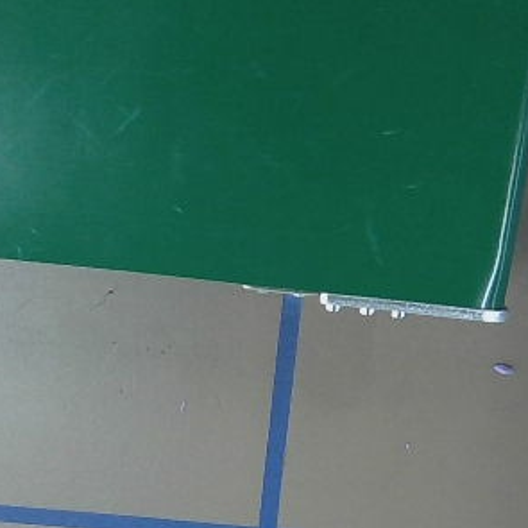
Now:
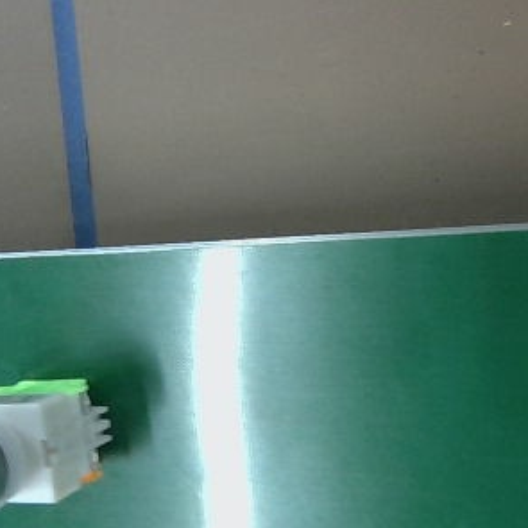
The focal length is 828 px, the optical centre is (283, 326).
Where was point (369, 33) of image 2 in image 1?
out of view
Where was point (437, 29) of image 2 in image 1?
out of view
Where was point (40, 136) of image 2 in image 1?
out of view
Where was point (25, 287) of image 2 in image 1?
out of view
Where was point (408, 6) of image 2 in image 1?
out of view
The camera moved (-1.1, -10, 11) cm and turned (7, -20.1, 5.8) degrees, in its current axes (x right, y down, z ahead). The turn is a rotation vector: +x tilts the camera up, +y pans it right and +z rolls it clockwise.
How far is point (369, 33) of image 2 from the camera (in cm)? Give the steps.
In image 1: out of view, so can't triangulate
Estimated depth ≈ 28.7 cm
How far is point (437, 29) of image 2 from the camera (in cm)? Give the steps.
In image 1: out of view, so can't triangulate
Estimated depth ≈ 27.9 cm
